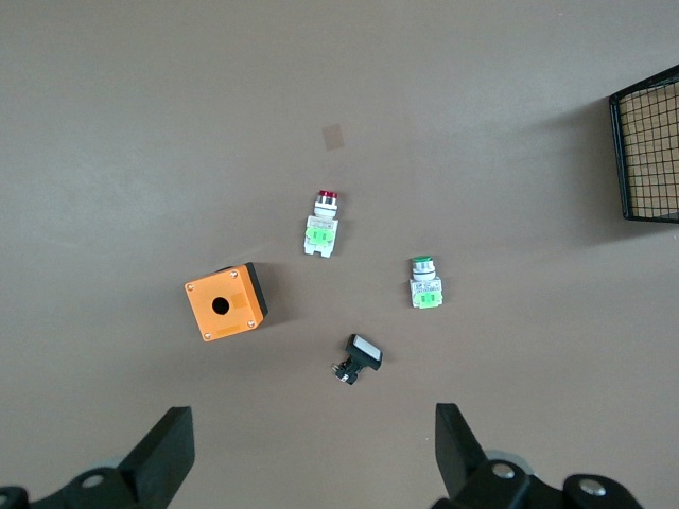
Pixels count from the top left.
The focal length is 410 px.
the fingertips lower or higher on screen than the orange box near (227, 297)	lower
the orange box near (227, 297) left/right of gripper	left
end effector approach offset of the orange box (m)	0.331
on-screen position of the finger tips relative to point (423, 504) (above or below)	above
